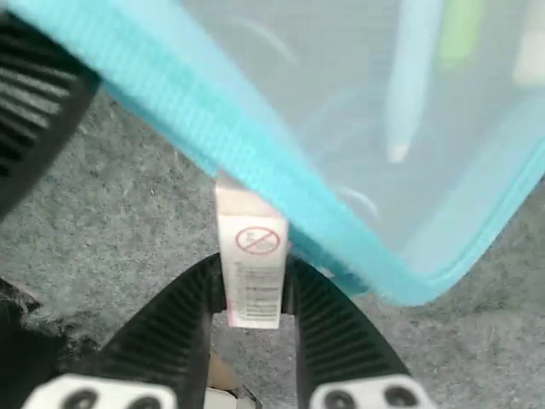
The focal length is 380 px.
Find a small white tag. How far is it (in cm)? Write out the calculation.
Location: (253, 285)
Endpoints: (219, 253), (287, 248)
Apparent size = √((287 - 219)² + (253 - 248)²) = 68 px
Physical size ≈ 1.9 cm
Depth = focal length × physical size / apparent size = 380 × 1.9 / 68 = 10.6 cm
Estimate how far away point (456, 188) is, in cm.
19.8
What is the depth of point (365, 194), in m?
0.20
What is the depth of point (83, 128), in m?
0.19
